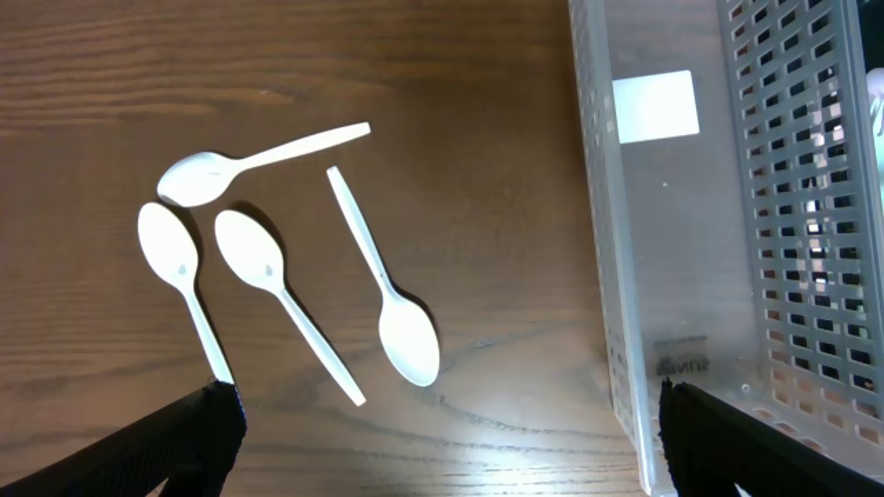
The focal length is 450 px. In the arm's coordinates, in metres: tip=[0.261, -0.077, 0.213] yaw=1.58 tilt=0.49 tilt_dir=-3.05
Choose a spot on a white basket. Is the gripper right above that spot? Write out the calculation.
White basket: pixel (738, 222)
Going straight down, the gripper lands at: (457, 307)
Gap right in the image ≈ 0.194 m
Gap up in the image ≈ 0.060 m
Image right, in the arm's axes = (cos(yaw), sin(yaw)) = (cos(1.58), sin(1.58)) = (-0.009, 1.000)
Image up, in the arm's axes = (-sin(yaw), cos(yaw)) = (-1.000, -0.009)
Move = gap right · image right + gap up · image up = 0.194 · (-0.009, 1.000) + 0.060 · (-1.000, -0.009) = (-0.062, 0.193) m
Goal = tip + move = (0.261, -0.077) + (-0.062, 0.193) = (0.199, 0.116) m
Length of the move = √((-0.062)² + 0.193²) = 0.203 m
Lined up (within 0.02 m)? 0.203 ≥ 0.02, so no
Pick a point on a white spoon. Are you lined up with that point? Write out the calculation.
White spoon: pixel (167, 242)
Going straight down, the gripper lands at: (457, 307)
Gap right in the image ≈ -0.213 m
Gap up in the image ≈ 0.045 m
Image right, in the arm's axes = (cos(yaw), sin(yaw)) = (cos(1.58), sin(1.58)) = (-0.009, 1.000)
Image up, in the arm's axes = (-sin(yaw), cos(yaw)) = (-1.000, -0.009)
Move = gap right · image right + gap up · image up = -0.213 · (-0.009, 1.000) + 0.045 · (-1.000, -0.009) = (-0.043, -0.213) m
Goal = tip + move = (0.261, -0.077) + (-0.043, -0.213) = (0.218, -0.290) m
Length of the move = √((-0.043)² + (-0.213)²) = 0.217 m
Lined up (within 0.02 m)? 0.217 ≥ 0.02, so no
